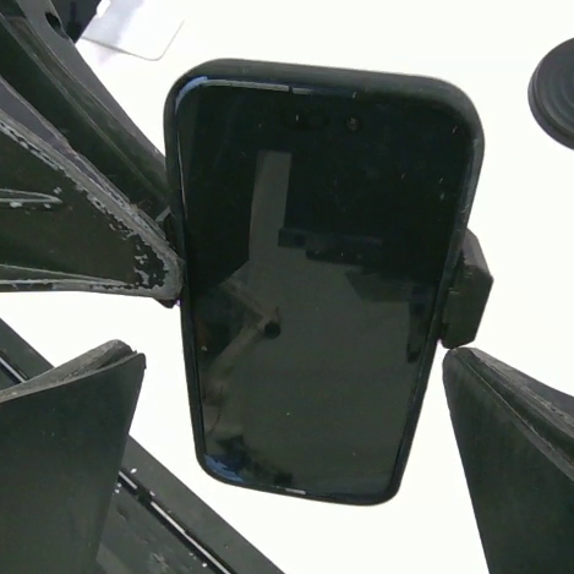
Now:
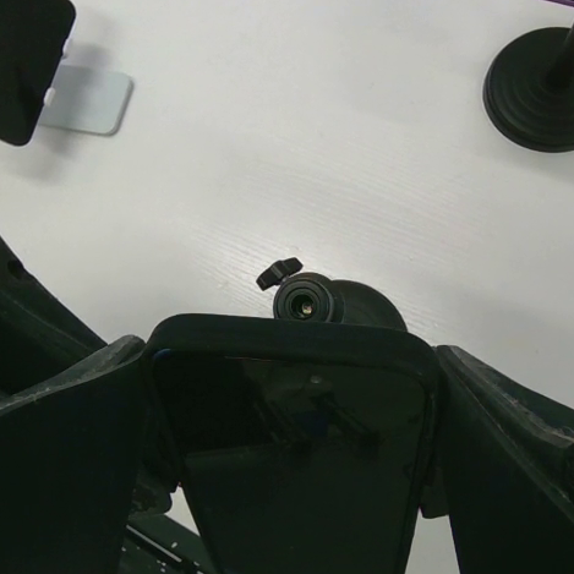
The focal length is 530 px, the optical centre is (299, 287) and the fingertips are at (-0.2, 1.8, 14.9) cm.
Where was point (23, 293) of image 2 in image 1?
[56, 42]
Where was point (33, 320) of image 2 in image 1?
[63, 73]
